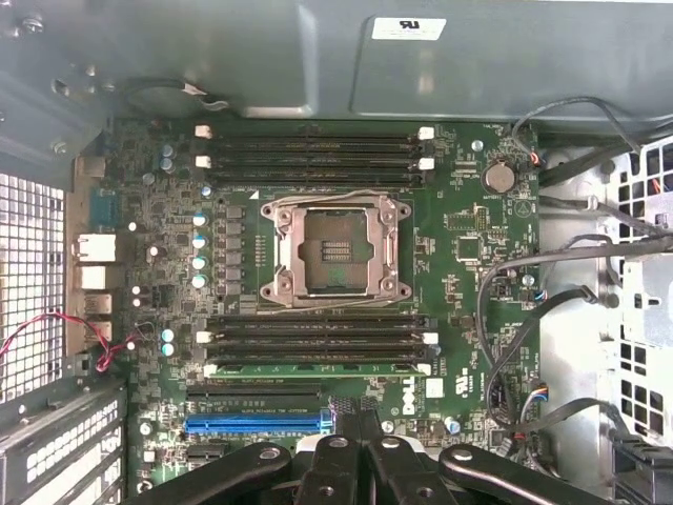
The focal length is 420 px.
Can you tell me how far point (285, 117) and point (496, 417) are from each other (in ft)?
0.83

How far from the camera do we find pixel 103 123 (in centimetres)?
23.8

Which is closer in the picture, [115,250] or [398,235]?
[115,250]

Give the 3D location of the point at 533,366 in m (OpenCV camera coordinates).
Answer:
(0.139, 0.076, 0.288)

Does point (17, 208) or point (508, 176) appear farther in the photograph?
point (508, 176)

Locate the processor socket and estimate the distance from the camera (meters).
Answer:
(334, 253), 0.284 meters

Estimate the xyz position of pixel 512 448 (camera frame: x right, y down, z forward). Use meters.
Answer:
(0.122, 0.131, 0.282)

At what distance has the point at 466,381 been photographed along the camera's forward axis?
0.940ft

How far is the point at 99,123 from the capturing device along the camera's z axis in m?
0.23

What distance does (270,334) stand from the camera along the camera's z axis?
0.28 metres

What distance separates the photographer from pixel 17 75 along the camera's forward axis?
0.561 feet

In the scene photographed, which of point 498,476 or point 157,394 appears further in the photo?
point 157,394

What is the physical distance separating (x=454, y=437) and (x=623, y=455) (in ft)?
0.32

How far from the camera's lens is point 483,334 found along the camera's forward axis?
11.00 inches

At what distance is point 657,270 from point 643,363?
0.10m

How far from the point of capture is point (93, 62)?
0.21 metres

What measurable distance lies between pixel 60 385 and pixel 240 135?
0.628 ft

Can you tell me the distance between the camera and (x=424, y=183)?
0.29 m
